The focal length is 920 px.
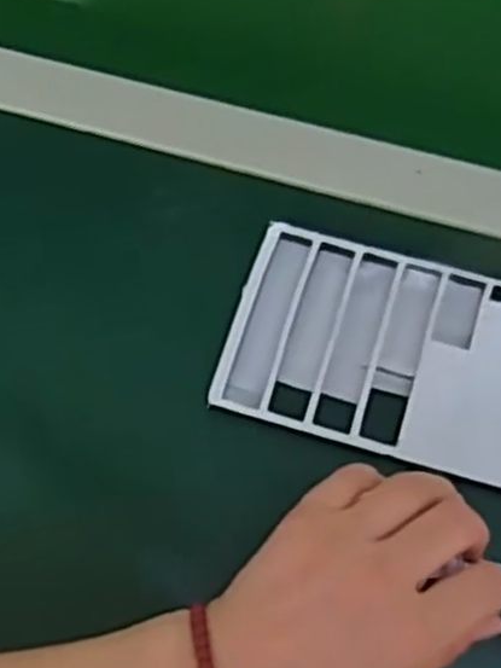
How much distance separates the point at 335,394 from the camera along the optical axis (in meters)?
0.48

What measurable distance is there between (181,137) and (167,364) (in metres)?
0.14

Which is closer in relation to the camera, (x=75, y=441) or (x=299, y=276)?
(x=75, y=441)

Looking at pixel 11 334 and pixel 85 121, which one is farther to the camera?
pixel 85 121

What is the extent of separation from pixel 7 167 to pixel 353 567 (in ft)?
0.98

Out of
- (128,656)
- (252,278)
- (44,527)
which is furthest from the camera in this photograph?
(252,278)

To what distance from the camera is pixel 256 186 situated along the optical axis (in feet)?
1.72

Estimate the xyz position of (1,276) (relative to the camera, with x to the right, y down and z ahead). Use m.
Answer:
(-0.131, -0.031, 0.479)

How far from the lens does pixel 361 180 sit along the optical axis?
52.9 cm

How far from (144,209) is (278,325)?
10.1cm

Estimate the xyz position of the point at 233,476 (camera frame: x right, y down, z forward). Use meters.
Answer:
(-0.009, 0.071, 0.465)

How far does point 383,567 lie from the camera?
0.37 m

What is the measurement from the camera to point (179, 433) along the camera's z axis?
46.5cm

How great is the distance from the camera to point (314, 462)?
46.5cm

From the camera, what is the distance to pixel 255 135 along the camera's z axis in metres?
0.53

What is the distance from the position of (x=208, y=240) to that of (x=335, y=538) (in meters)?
0.20

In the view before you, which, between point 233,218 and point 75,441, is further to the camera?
point 233,218

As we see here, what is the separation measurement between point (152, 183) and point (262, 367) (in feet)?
0.42

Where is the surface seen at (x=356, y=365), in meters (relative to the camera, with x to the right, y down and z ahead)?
(0.055, 0.016, 0.483)

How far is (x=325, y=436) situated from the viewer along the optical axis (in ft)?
1.53

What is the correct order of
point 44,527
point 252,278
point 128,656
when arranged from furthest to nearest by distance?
1. point 252,278
2. point 44,527
3. point 128,656

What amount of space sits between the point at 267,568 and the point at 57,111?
301 mm

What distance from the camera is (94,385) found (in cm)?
46.1
